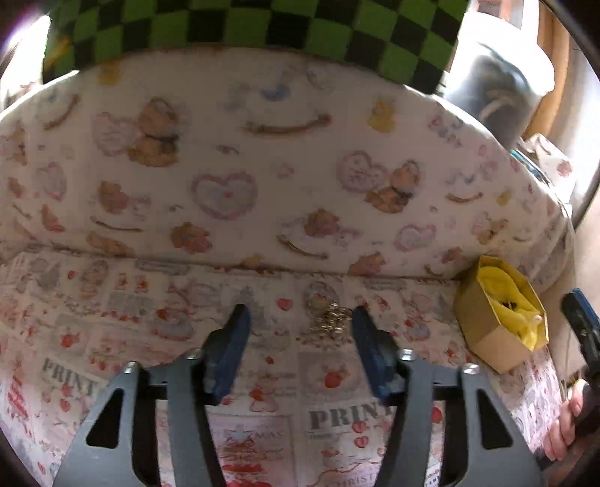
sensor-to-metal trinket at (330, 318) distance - 0.148 meters.
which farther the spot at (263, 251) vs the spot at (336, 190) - The spot at (263, 251).
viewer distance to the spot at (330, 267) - 0.169 meters.
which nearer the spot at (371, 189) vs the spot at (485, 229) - The spot at (371, 189).
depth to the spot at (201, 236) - 0.135 meters.
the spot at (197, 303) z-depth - 0.132 meters.
